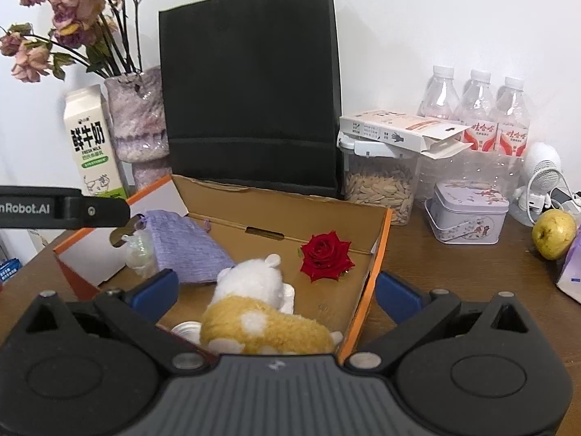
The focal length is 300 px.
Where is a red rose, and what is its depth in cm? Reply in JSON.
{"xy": [325, 253], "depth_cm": 31.9}
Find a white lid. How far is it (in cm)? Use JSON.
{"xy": [443, 71], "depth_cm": 35.3}
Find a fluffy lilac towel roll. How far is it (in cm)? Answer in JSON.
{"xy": [183, 246], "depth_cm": 33.9}
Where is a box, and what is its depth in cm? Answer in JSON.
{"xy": [253, 222], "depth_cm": 41.6}
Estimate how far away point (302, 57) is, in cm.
32.0
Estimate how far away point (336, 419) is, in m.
0.040
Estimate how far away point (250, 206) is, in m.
0.405
